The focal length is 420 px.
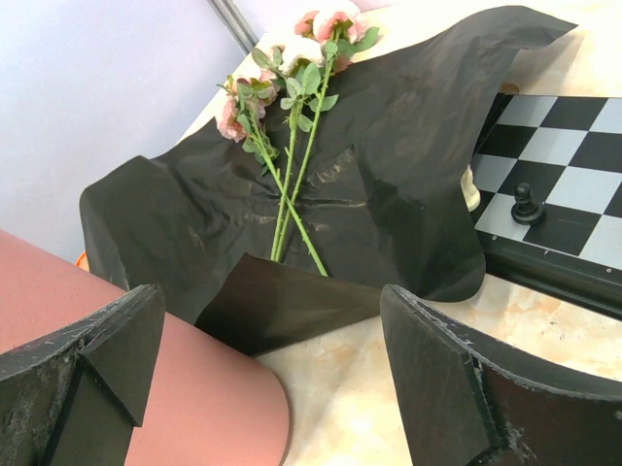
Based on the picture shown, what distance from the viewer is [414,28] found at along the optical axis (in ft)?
2.006

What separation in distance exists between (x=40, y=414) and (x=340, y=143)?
1.603 ft

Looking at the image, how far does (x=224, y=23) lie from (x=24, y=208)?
54.4 centimetres

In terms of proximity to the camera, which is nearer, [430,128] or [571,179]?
[571,179]

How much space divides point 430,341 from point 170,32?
0.867 metres

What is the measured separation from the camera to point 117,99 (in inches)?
29.62

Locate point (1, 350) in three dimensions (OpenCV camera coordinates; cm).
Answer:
(-14.1, 5.4, 17.9)

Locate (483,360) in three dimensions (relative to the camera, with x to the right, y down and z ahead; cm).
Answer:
(3.3, 2.5, 8.3)

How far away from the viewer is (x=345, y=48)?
63.9cm

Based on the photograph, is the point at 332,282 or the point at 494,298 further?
the point at 494,298

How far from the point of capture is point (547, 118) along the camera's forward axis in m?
0.357

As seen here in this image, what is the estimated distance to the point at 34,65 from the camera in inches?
25.54

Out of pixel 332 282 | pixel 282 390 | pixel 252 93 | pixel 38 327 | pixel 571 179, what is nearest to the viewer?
pixel 38 327

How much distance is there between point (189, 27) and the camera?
0.826 m

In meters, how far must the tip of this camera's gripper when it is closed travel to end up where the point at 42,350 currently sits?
0.077

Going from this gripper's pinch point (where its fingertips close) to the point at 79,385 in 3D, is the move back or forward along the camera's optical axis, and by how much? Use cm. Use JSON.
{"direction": "back", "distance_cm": 6.5}

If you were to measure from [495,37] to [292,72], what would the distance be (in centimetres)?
33.3

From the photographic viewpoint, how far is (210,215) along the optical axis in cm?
57.7

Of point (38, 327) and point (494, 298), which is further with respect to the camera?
point (494, 298)

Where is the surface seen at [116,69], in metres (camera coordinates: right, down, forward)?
(-0.357, -0.300, 0.742)

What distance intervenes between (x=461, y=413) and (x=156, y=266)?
0.477m

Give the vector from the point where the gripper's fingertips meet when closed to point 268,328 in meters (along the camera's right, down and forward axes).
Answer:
(-0.021, 0.060, 0.208)

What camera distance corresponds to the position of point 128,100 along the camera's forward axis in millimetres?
768

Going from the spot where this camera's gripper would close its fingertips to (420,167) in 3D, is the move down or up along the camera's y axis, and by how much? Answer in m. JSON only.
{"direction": "up", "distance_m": 0.075}

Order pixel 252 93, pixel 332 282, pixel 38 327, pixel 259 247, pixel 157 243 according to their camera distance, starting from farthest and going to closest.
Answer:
pixel 252 93 > pixel 157 243 > pixel 259 247 > pixel 332 282 > pixel 38 327

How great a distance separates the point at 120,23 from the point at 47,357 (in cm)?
82.1

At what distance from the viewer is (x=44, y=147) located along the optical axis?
26.83 inches
